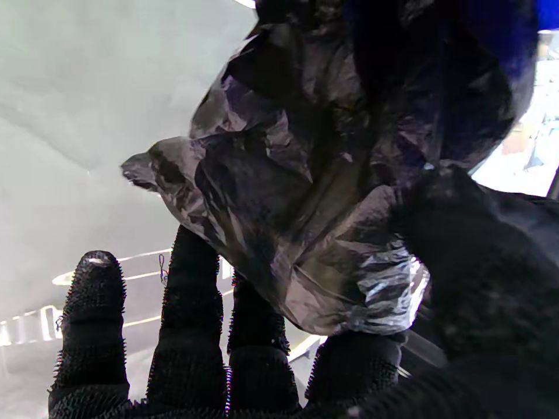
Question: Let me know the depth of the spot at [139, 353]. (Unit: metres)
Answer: 0.545 metres

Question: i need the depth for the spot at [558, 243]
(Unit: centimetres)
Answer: 24.4 centimetres

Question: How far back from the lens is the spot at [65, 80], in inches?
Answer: 15.5 inches

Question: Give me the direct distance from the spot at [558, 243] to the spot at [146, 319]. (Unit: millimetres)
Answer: 556 millimetres

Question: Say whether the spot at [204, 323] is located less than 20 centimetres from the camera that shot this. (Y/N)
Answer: Y

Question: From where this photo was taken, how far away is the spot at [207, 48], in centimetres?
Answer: 53.7 centimetres

